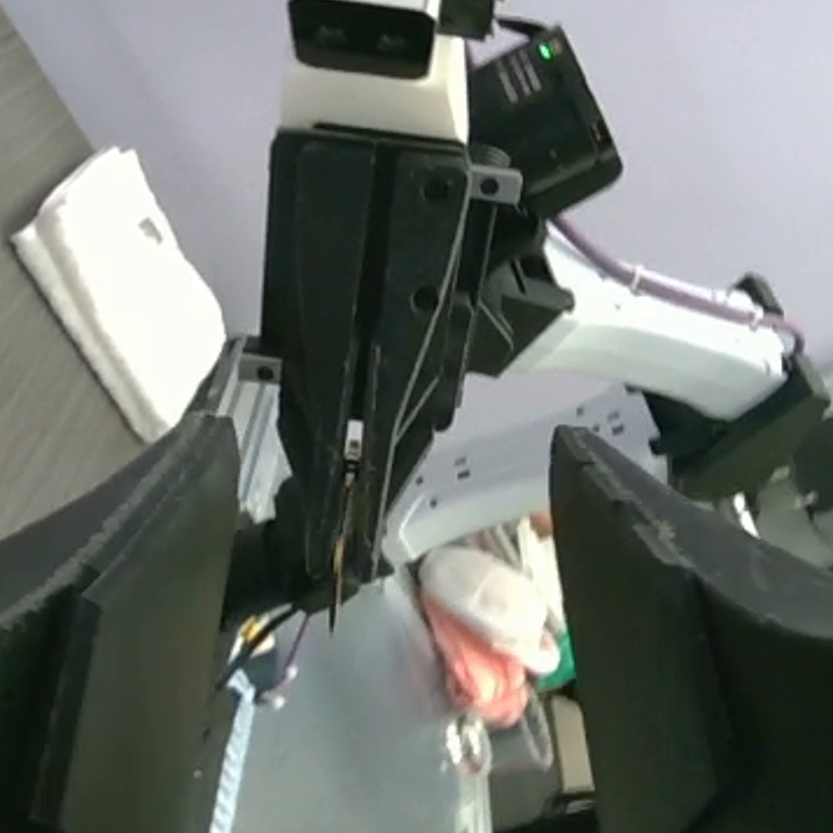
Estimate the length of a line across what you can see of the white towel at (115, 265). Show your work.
True span: about 18.4 cm
Opposite edges: (61, 182), (195, 389)
Span in pixels = sqrt((195 - 61)^2 + (389 - 182)^2) = 247 px
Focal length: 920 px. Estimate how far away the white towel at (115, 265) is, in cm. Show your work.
Depth = focal length * true span / span in pixels = 920 * 18.4 / 247 = 68.5 cm
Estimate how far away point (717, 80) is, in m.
0.796
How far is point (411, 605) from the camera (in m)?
1.041
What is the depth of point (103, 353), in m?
0.641
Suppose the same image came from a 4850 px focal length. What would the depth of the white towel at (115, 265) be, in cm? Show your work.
Depth = focal length * true span / span in pixels = 4850 * 18.4 / 247 = 361.3 cm
